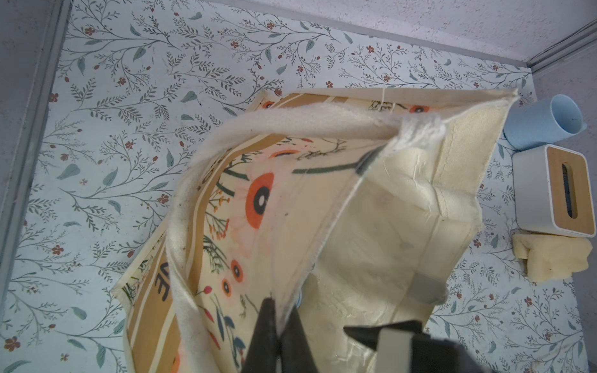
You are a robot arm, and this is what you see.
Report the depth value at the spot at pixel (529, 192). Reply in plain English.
The spot at pixel (529, 192) appears at a camera distance of 535 mm.
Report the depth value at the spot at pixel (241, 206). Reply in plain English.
The image puts the spot at pixel (241, 206) at a depth of 141 mm.
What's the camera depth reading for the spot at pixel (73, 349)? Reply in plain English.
The range from the camera to the spot at pixel (73, 349) is 281 mm.
